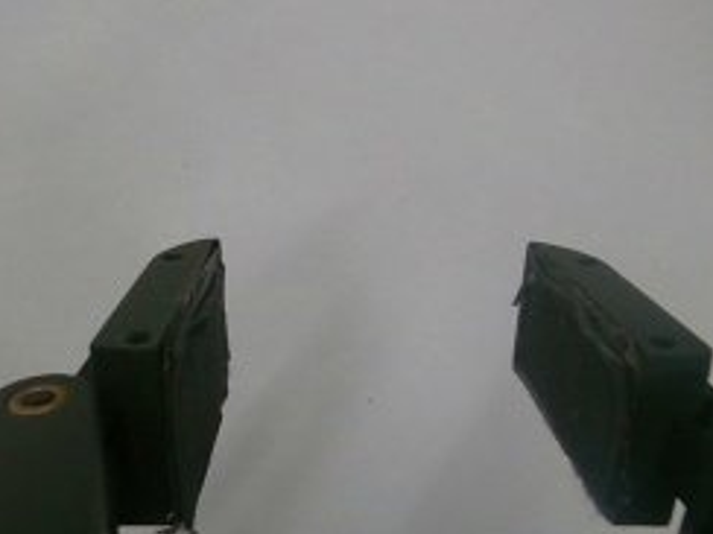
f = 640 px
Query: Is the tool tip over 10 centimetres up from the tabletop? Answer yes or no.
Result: no
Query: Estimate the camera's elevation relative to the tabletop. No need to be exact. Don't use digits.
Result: sixteen centimetres
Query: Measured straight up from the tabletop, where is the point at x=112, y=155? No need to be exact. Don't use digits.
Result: zero centimetres
